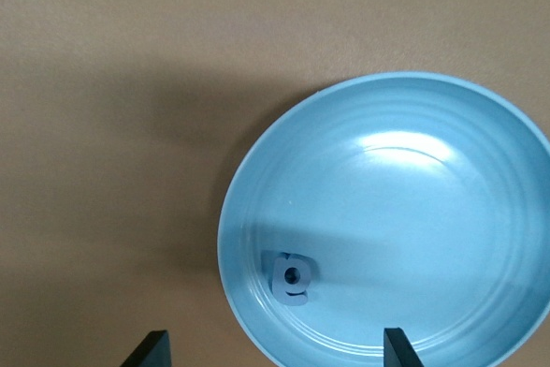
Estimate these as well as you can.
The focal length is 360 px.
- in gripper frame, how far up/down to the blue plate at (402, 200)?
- 0.054 m up
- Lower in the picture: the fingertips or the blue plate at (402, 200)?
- the fingertips
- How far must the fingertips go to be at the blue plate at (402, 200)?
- 0.105 m
